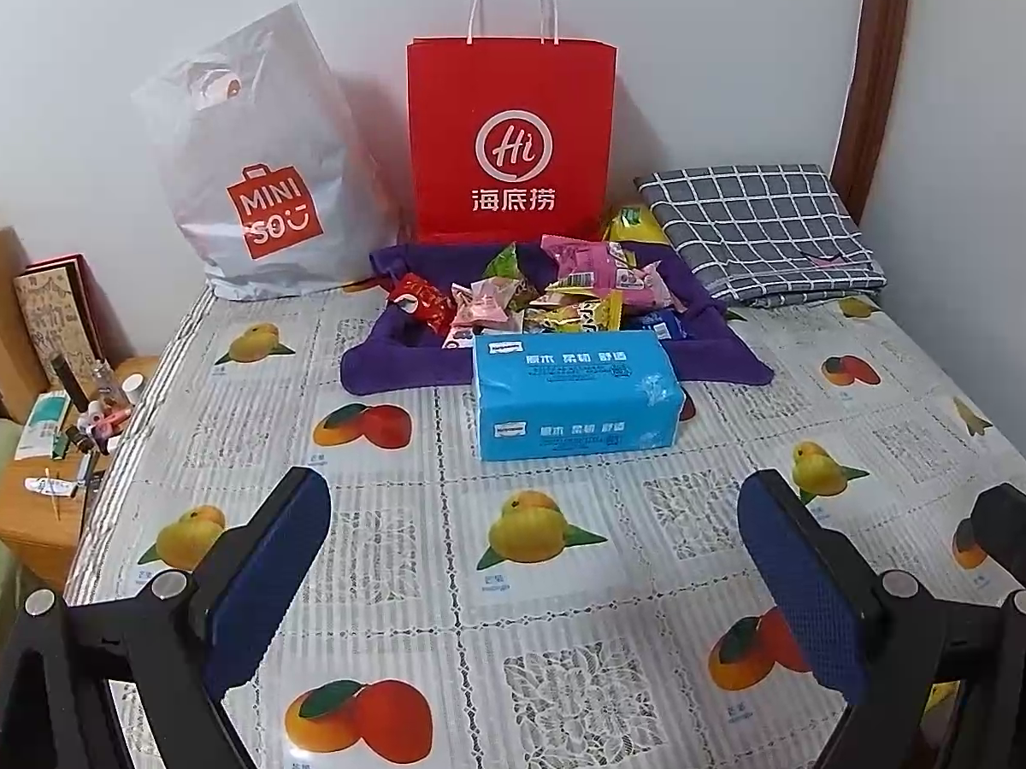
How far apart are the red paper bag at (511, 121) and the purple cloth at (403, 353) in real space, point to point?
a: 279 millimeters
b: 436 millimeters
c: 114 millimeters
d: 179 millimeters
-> a: 279 millimeters
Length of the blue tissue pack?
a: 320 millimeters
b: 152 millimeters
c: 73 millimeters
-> b: 152 millimeters
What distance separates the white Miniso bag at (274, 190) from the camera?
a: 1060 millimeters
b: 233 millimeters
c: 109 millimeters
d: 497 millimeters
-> d: 497 millimeters
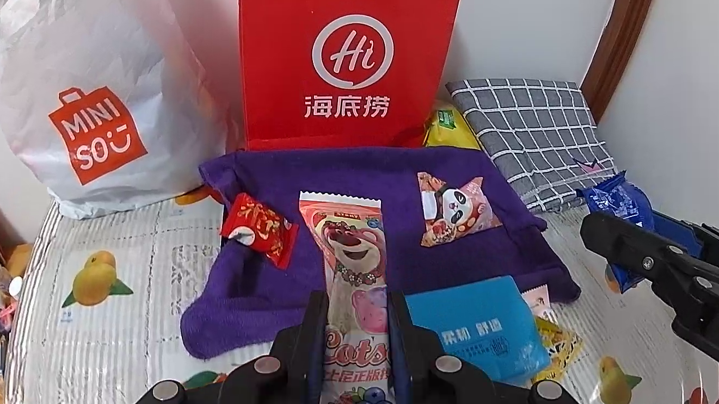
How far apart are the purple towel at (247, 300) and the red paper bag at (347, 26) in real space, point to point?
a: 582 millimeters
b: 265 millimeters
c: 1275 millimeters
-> b: 265 millimeters
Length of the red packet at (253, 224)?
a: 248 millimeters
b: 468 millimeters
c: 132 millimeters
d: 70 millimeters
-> d: 70 millimeters
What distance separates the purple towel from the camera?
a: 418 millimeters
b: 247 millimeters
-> b: 247 millimeters
